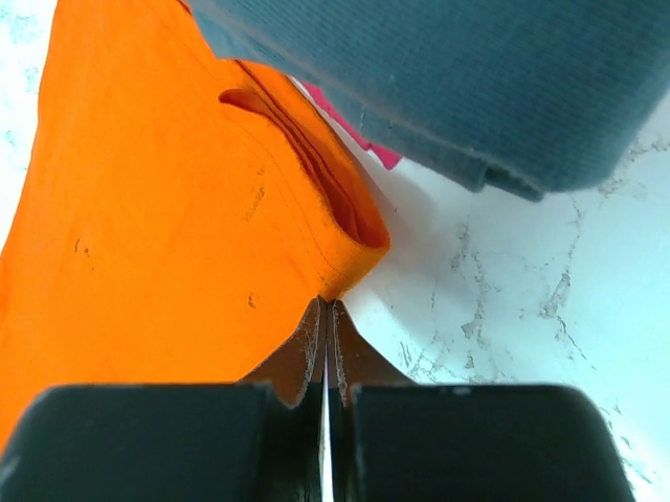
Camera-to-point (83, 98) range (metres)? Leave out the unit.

0.294

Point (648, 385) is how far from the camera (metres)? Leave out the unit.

0.116

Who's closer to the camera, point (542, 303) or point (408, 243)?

point (542, 303)

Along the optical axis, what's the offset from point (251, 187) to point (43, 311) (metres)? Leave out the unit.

0.178

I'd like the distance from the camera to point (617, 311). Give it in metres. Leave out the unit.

0.119

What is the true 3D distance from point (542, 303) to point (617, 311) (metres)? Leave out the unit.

0.020

